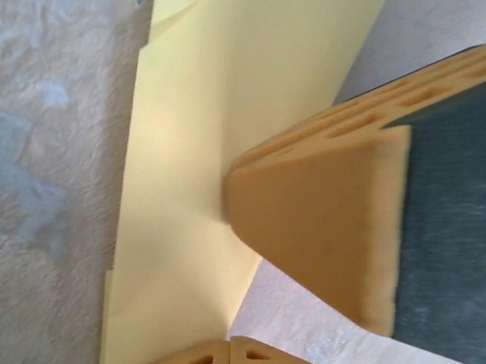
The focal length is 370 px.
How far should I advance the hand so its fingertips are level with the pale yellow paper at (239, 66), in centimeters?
1.6 cm
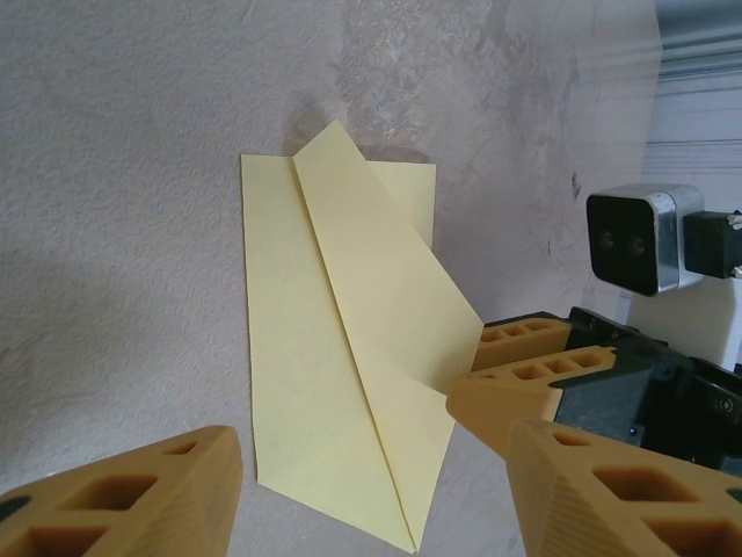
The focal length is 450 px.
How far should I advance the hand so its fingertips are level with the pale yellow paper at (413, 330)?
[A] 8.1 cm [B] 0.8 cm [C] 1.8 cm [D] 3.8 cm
[A] 8.1 cm
